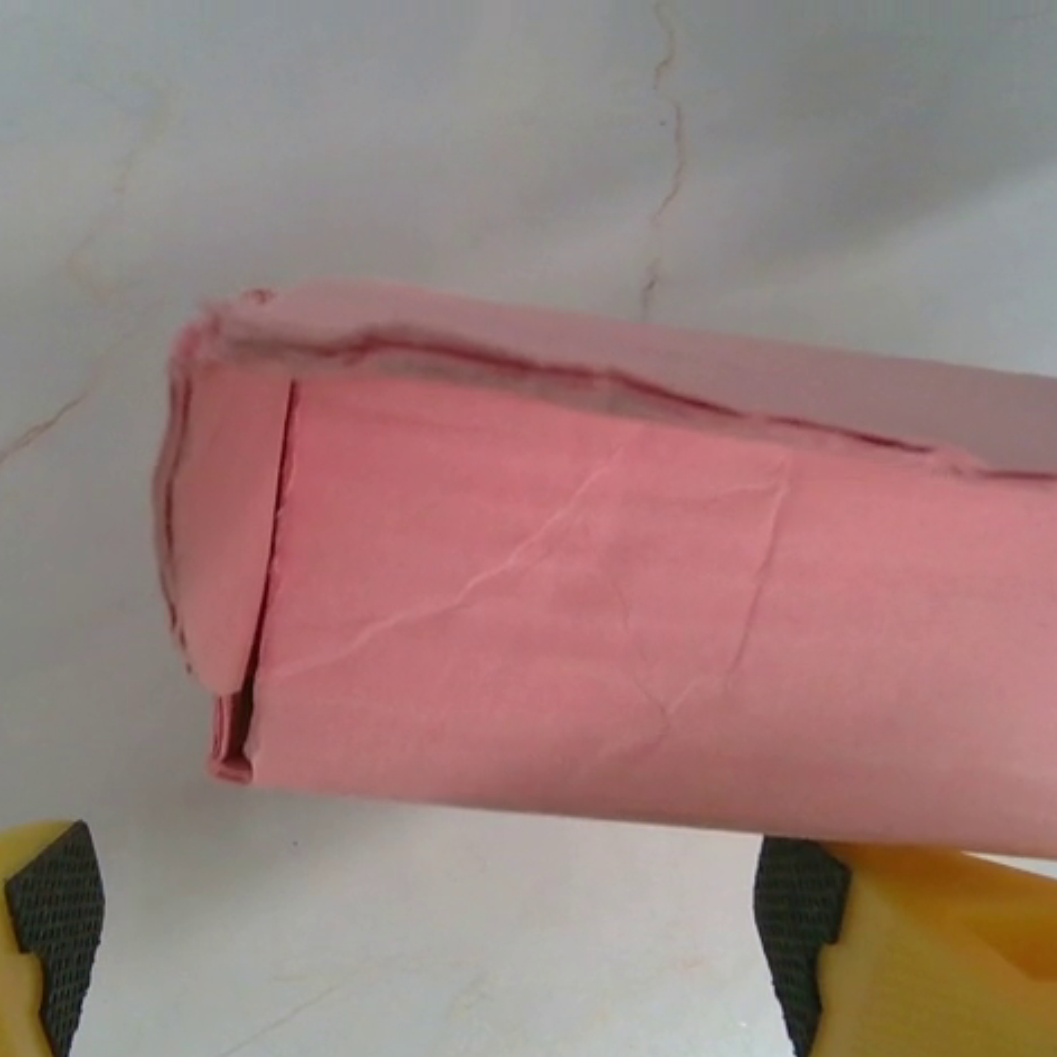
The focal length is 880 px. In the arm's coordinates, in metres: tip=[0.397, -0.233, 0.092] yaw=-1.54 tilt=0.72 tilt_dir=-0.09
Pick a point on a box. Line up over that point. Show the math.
Box: at (661, 628)
Spot straight below the gripper: (391, 828)
Gap right in the image ≈ 0.014 m
Gap up in the image ≈ 0.019 m
Image right, in the arm's axes = (cos(yaw), sin(yaw)) = (cos(-1.54), sin(-1.54)) = (0.031, -1.000)
Image up, in the arm's axes = (-sin(yaw), cos(yaw)) = (1.000, 0.031)
Move = gap right × image right + gap up × image up = 0.014 × (0.031, -1.000) + 0.019 × (1.000, 0.031) = (0.019, -0.013) m
New position = tip + move = (0.397, -0.233) + (0.019, -0.013) = (0.416, -0.246) m
Distance to move = √(0.019² + (-0.013)²) = 0.023 m
Lined up before moving (within 0.02 m)? 0.023 ≥ 0.02, so no
